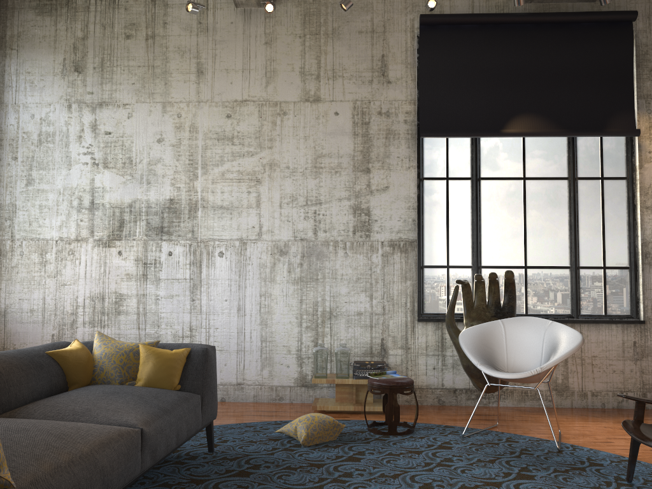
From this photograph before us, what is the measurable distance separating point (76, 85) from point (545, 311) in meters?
6.16

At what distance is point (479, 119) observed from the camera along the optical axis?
6527 millimetres

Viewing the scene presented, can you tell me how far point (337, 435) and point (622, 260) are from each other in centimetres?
401

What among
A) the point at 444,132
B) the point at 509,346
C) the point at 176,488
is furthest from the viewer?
the point at 444,132

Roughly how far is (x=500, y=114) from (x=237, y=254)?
3450 mm

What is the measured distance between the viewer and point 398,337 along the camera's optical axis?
6423mm

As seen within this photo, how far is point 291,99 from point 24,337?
4209 millimetres

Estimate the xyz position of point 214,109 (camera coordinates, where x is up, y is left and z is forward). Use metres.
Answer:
(1.82, 1.32, 6.70)

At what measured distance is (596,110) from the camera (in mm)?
6466

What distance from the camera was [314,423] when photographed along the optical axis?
15.1 feet

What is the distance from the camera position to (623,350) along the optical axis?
6298mm

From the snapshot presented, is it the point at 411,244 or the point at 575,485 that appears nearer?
the point at 575,485

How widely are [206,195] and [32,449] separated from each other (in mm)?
4642

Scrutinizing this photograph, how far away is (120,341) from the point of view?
13.2 ft

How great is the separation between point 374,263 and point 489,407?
2.04m

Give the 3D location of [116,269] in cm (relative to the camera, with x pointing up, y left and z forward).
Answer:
(-8, 246, 663)

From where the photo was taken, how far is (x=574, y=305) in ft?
21.1

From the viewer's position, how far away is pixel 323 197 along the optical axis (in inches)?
259

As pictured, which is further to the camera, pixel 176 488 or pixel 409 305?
pixel 409 305

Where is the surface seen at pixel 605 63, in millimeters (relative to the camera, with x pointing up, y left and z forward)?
(2287, -3213, 6494)

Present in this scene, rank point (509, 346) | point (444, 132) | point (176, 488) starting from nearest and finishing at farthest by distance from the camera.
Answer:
point (176, 488)
point (509, 346)
point (444, 132)

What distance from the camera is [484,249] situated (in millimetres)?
6549

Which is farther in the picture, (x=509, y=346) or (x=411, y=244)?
(x=411, y=244)
